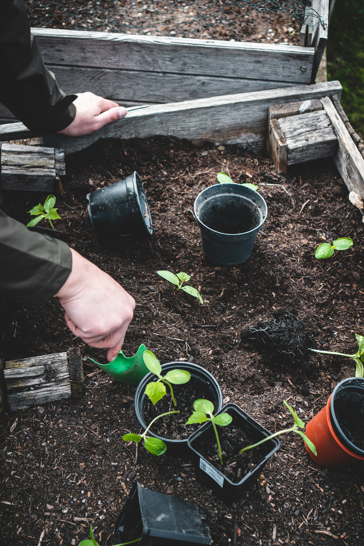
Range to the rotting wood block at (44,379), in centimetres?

Approximately 61.2cm.

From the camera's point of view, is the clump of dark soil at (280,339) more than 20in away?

yes

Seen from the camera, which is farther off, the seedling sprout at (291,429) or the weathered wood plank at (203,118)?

The weathered wood plank sits farther back.

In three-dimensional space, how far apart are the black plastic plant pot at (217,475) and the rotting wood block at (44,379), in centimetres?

My estimate is 26.9cm.

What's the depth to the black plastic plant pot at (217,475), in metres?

0.507m.

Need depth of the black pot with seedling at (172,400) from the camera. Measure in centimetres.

Somewhere near 59.3cm.

